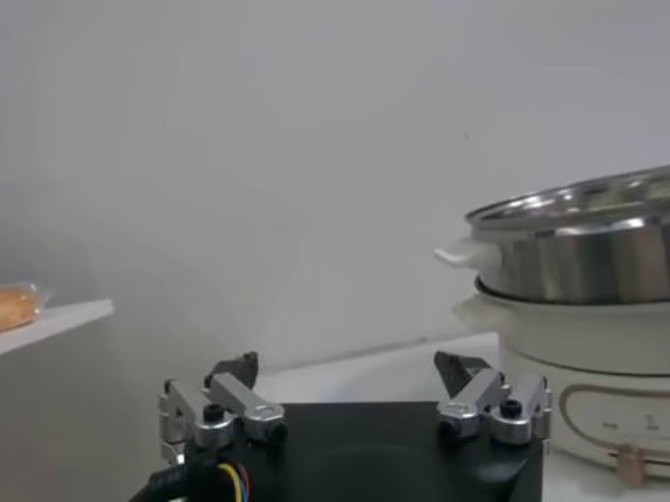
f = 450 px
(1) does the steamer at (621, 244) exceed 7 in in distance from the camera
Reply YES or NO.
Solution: YES
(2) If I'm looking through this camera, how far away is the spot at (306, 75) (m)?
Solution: 0.769 m
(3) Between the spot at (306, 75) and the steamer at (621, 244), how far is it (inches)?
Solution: 23.1 in
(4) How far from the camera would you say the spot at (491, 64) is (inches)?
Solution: 28.8 in
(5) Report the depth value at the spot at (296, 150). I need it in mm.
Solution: 785 mm
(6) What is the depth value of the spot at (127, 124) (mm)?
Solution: 816 mm
